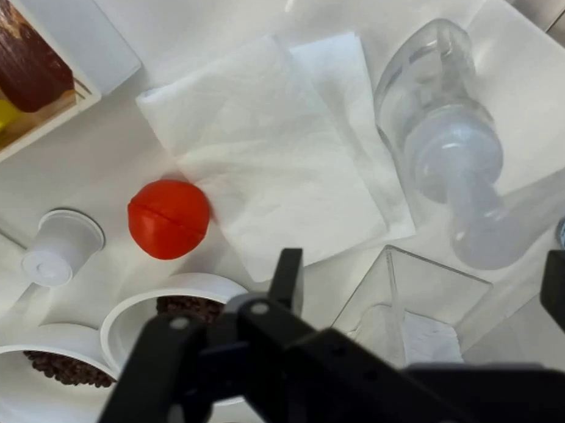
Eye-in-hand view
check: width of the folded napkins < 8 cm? no
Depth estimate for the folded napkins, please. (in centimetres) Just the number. 32.0
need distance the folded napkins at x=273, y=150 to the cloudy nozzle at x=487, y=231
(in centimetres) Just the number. 18.7
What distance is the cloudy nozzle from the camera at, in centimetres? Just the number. 17.3
